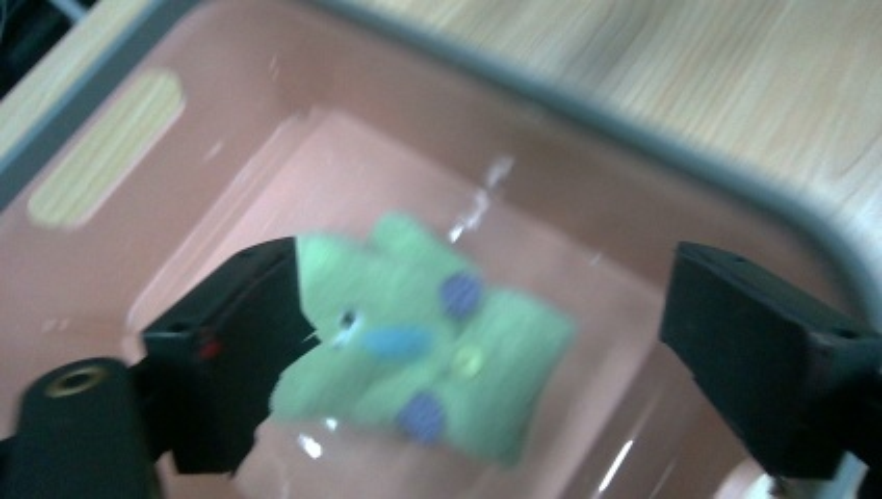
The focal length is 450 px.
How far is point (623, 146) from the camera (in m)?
0.13
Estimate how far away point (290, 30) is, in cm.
19.2
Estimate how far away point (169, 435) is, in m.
0.07
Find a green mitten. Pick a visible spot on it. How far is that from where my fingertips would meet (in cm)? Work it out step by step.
Where the fingertips would meet: at (479, 279), depth ≈ 11.4 cm
Green mitten: at (429, 364), depth ≈ 15.9 cm
Forward = object depth − fingertip depth = 15.9 − 11.4 = 4.5 cm
Right of the fingertips ≈ -1.4 cm
Down from the fingertips ≈ 3.3 cm
Distance = √(forward² + right² + down²) = √(4.5² + (-1.4)² + 3.3²) = 5.8 cm
